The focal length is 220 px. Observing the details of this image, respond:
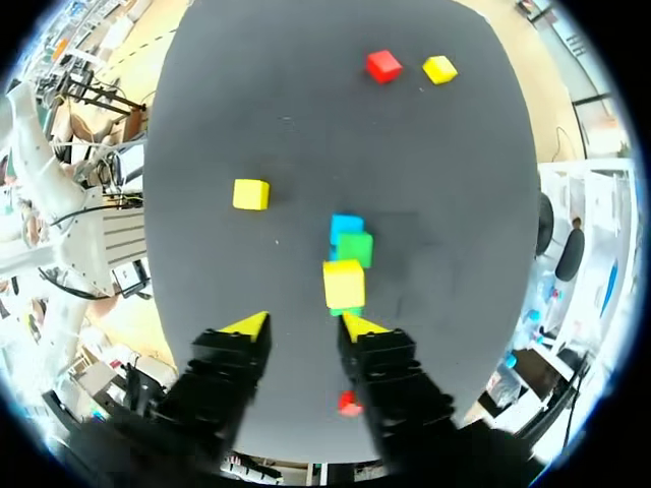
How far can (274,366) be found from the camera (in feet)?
0.94

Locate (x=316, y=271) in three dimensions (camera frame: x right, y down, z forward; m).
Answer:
(0.008, 0.043, 0.258)

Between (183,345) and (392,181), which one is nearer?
(392,181)

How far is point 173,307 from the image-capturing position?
285 mm

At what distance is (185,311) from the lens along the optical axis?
0.28m

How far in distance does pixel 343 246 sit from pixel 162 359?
1.93m

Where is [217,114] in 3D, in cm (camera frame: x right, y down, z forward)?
(-12.5, -16.4, 23.6)

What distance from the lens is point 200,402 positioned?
1.72 inches

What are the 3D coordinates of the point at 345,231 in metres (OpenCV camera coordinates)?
(0.036, -0.005, 0.218)

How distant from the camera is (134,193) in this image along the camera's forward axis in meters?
0.73

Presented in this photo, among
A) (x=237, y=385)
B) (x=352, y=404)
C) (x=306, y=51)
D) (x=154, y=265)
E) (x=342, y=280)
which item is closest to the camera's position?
(x=237, y=385)

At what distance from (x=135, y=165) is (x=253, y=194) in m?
0.86

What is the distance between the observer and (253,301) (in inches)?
10.64

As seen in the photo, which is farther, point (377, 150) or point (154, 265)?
point (154, 265)

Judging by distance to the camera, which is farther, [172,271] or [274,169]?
[172,271]

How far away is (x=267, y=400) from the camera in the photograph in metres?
0.30

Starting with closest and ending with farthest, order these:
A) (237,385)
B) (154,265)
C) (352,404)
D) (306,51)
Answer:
(237,385), (306,51), (352,404), (154,265)

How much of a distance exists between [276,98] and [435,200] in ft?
0.78

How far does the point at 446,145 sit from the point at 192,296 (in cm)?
41.3

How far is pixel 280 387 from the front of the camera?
0.963ft

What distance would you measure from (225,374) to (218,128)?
10.91 inches

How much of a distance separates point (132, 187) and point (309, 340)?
3.234 feet

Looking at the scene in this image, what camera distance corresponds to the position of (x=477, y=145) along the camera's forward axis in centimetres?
21.6
